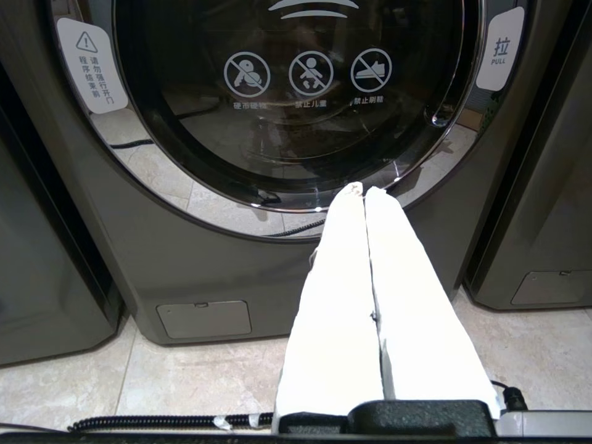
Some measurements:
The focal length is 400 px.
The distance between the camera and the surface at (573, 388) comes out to 0.73 meters.
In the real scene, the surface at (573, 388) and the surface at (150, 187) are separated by 0.84 meters, point to point.
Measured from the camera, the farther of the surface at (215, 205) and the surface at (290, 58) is the surface at (215, 205).
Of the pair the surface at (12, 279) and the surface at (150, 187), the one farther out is the surface at (12, 279).
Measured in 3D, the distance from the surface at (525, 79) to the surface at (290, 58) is 0.32 meters.
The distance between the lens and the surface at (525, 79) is 0.52 meters.
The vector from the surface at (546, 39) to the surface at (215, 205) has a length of 0.48 meters.
